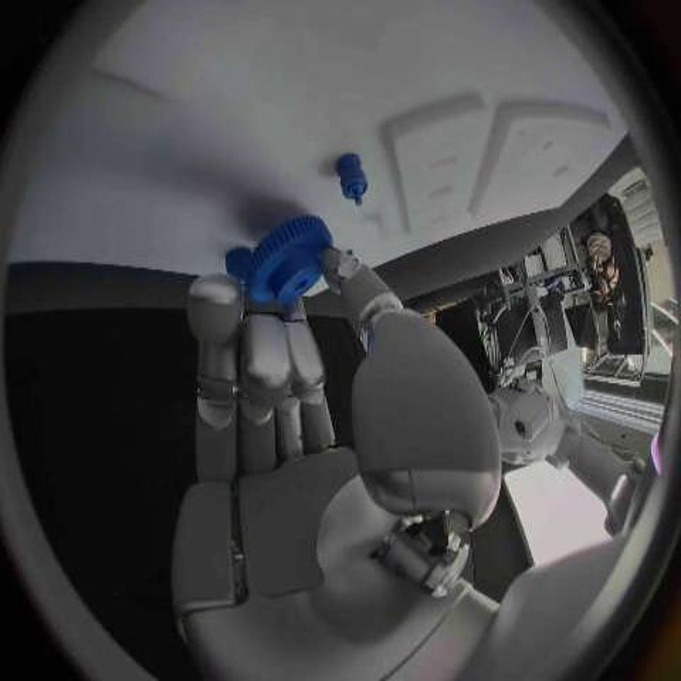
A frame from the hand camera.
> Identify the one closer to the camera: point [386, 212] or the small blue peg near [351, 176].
small blue peg near [351, 176]
